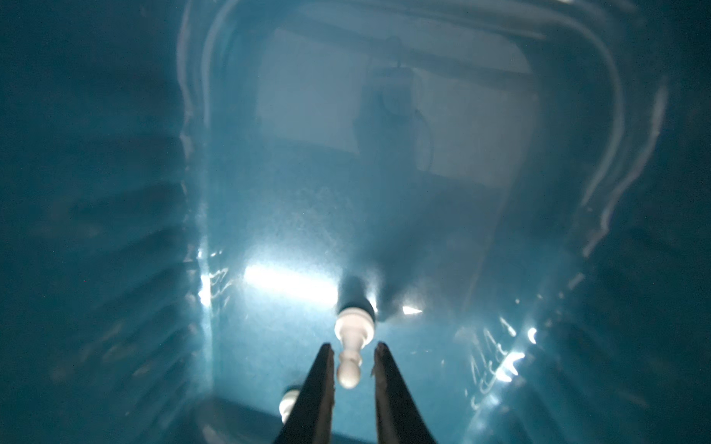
<question>what is distance of pixel 589,196 to the camera</question>
<answer>Its depth is about 7.9 centimetres.</answer>
<question>what is distance of pixel 338,287 to the camera</question>
<answer>Its depth is about 10.3 centimetres.</answer>
<question>what is distance of pixel 283,325 to the camera</question>
<answer>Its depth is about 11.3 centimetres.</answer>
<question>what is distance of pixel 232,395 to the camera</question>
<answer>Its depth is about 13.2 centimetres.</answer>
<question>what is distance of pixel 447,335 to the camera</question>
<answer>Its depth is about 10.6 centimetres.</answer>
<question>what is distance of pixel 298,327 to the camera</question>
<answer>Its depth is about 11.2 centimetres.</answer>
